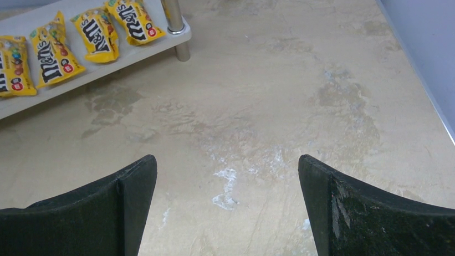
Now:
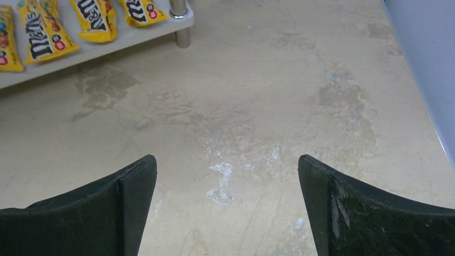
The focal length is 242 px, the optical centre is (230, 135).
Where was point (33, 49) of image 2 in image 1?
[44, 74]
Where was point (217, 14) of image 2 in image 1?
[214, 26]
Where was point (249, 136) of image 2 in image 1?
[251, 141]
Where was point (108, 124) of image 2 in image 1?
[116, 138]
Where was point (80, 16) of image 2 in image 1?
[85, 40]
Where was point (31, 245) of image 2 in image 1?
on the gripper
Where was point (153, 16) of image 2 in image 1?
[152, 34]
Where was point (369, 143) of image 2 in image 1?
[373, 140]
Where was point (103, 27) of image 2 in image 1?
[106, 48]
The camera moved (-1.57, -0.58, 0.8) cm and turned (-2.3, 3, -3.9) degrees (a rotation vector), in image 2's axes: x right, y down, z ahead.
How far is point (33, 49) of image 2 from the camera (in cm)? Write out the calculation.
In image 1: (44, 74)
Lens distortion: small
Without the rotation = (44, 74) rotated by (2.3, -3, 3.9) degrees = (26, 47)
Shift in x = 26 - 33 = -7 px, too small to triangulate
Depth ~ 30.7 cm
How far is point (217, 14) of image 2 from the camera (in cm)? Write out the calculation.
In image 1: (214, 26)
Lens distortion: small
Without the rotation = (214, 26) rotated by (2.3, -3, 3.9) degrees = (209, 12)
Shift in x = 209 - 217 = -8 px, too small to triangulate
Depth ~ 46.5 cm
